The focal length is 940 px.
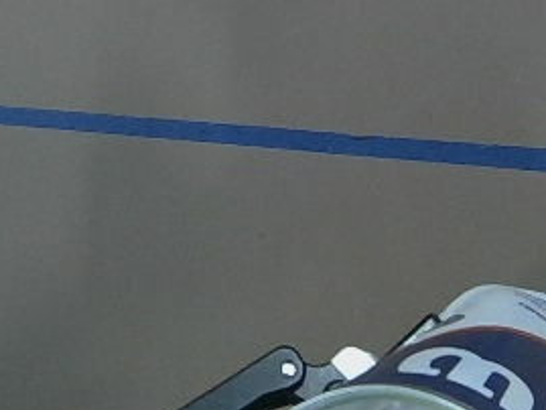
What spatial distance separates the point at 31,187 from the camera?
1.642ft

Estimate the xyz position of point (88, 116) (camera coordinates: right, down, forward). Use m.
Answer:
(-0.096, -0.046, 0.487)

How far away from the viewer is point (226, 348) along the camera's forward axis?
1.519 feet

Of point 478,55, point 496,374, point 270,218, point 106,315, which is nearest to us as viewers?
point 496,374

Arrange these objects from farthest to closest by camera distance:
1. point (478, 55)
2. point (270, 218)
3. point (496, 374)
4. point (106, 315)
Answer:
point (106, 315) > point (270, 218) > point (478, 55) > point (496, 374)

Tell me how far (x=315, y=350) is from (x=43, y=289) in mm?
152

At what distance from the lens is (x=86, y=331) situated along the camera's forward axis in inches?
19.34

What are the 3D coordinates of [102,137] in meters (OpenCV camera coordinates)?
(-0.088, -0.035, 0.485)

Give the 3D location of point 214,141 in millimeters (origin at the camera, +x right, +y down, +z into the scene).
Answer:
(-29, -32, 462)

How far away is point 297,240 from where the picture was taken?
0.448 m

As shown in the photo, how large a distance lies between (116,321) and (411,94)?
189mm

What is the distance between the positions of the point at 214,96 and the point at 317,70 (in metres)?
0.055

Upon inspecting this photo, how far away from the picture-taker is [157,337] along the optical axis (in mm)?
477

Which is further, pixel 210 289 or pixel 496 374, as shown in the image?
pixel 210 289

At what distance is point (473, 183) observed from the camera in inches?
16.44

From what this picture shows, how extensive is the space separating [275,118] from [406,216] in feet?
0.259

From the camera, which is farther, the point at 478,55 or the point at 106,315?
the point at 106,315

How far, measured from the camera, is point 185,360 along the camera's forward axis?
0.471 meters

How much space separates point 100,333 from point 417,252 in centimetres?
17.0

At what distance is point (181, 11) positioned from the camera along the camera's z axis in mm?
466

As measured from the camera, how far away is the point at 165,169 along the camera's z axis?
472 mm

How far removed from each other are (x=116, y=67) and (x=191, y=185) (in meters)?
0.074

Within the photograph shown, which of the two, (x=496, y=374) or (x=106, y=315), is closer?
(x=496, y=374)
